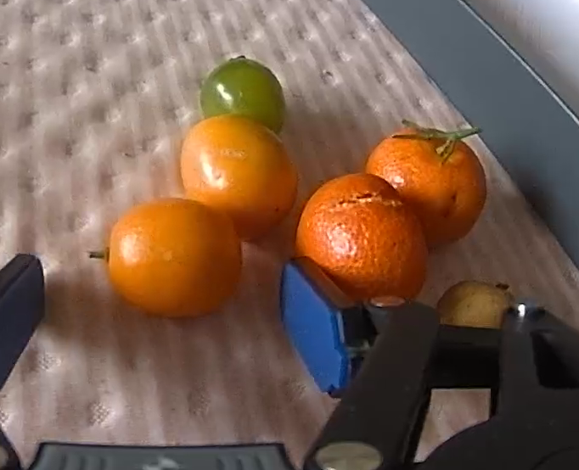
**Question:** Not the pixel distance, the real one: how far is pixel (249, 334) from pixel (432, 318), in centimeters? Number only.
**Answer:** 7.0

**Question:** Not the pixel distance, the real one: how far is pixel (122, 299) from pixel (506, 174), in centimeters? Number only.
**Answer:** 14.8

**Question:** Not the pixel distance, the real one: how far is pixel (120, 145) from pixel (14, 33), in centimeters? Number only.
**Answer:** 7.4

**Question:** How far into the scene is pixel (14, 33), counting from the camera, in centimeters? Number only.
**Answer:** 22.0

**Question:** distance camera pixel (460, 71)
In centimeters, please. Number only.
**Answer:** 23.8

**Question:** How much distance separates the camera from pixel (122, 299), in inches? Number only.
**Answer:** 6.5

